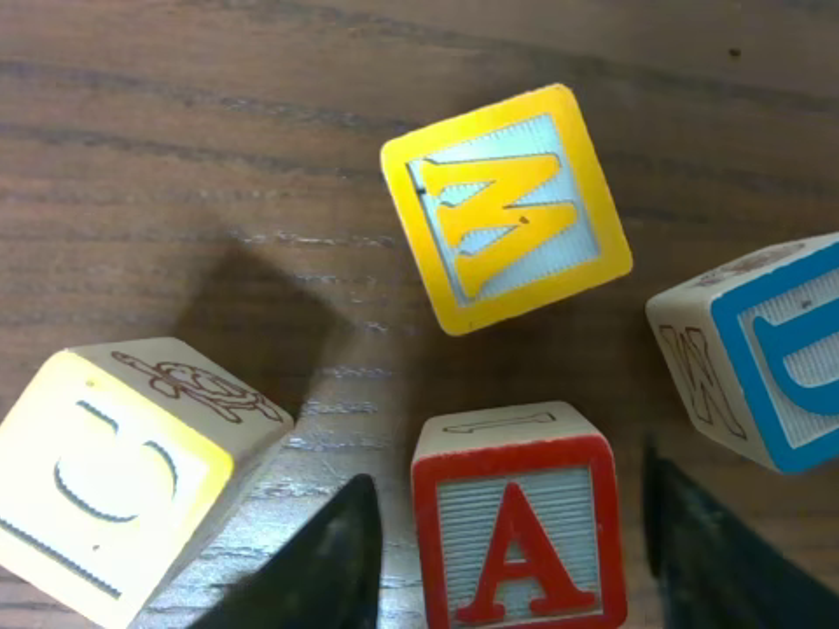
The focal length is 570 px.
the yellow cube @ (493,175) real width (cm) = 2.9
